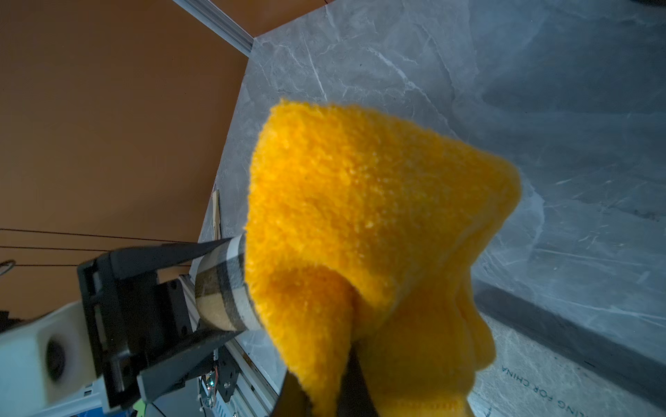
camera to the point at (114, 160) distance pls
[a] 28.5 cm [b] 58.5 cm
b
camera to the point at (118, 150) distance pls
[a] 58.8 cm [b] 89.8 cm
a
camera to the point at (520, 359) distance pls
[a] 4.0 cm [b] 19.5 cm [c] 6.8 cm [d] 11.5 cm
b
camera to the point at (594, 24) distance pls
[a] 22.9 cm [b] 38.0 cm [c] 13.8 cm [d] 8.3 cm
a
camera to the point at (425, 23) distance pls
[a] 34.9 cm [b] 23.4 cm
a
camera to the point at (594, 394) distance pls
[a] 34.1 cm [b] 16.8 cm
b
